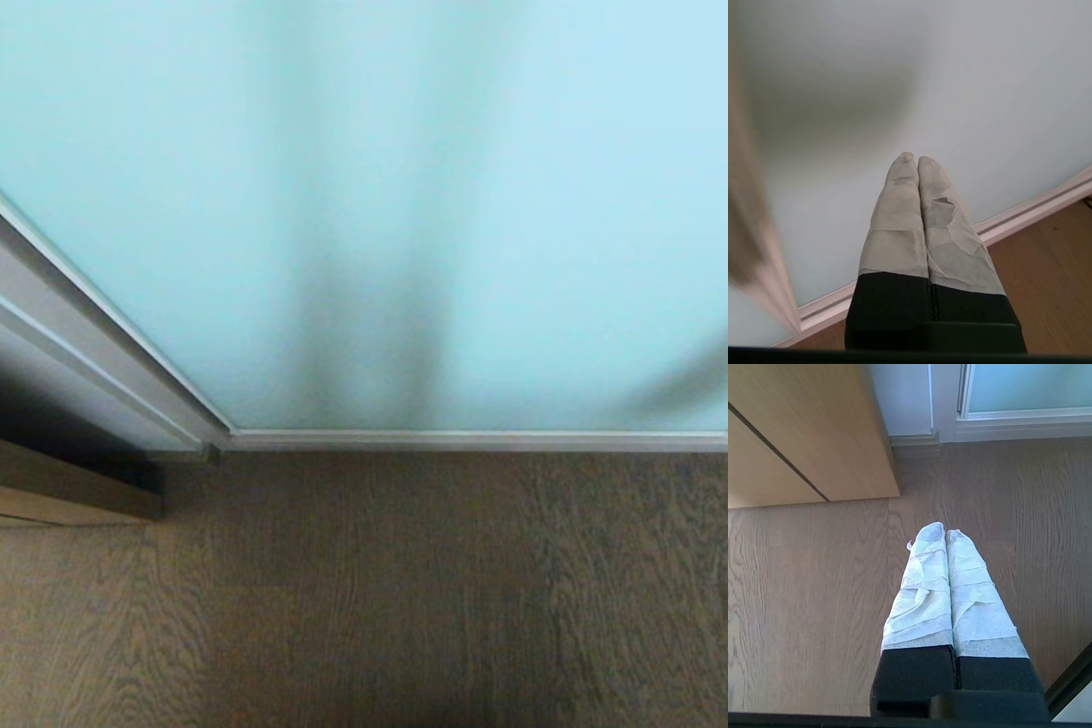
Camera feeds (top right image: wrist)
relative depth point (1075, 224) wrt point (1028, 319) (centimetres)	13.1
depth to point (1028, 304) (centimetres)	85.5
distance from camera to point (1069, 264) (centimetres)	92.1
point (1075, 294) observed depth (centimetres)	88.8
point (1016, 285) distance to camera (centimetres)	86.9
